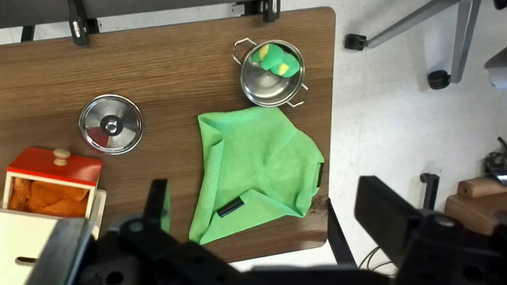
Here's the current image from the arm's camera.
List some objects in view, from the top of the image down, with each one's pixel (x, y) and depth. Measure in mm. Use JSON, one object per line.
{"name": "green and yellow toy", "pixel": [271, 57], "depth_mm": 482}
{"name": "silver metal pot", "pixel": [262, 87], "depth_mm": 516}
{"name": "silver pot lid", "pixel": [111, 124], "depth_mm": 519}
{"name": "green cloth", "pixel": [257, 155], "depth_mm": 562}
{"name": "orange cloth", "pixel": [40, 197], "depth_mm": 485}

